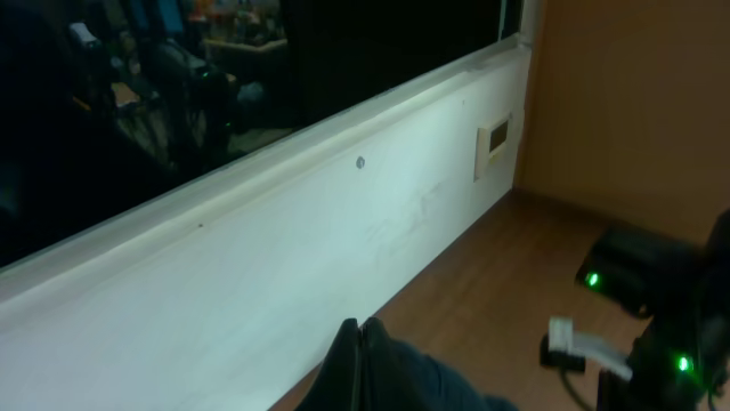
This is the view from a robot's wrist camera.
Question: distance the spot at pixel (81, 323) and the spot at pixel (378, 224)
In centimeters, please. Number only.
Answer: 41.3

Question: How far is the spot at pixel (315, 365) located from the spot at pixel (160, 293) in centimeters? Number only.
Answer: 34.1

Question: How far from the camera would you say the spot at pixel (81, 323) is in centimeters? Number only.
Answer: 34.7

